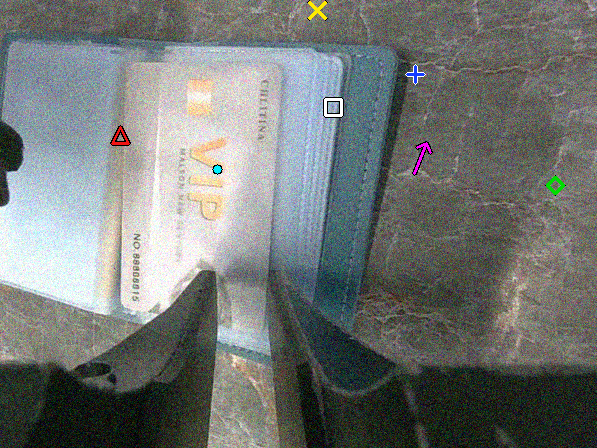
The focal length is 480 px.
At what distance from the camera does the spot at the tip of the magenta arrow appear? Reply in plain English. The picture puts the spot at the tip of the magenta arrow at a depth of 14.3 centimetres.
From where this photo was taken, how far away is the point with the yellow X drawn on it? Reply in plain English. The depth of the point with the yellow X drawn on it is 15.1 centimetres.
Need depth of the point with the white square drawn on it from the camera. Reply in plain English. The distance between the lens and the point with the white square drawn on it is 14.1 centimetres.
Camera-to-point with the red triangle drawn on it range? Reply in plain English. The point with the red triangle drawn on it lies at roughly 16.1 centimetres from the camera.
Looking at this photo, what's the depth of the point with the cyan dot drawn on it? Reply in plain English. The camera is separated from the point with the cyan dot drawn on it by 15.0 centimetres.
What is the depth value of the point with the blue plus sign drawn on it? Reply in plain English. From where the picture was taken, the point with the blue plus sign drawn on it is about 14.3 centimetres away.
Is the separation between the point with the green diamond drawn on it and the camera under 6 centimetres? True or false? False.
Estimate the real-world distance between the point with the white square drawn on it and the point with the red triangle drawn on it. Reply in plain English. In the real scene, the point with the white square drawn on it and the point with the red triangle drawn on it are separated by 7.5 centimetres, point to point.
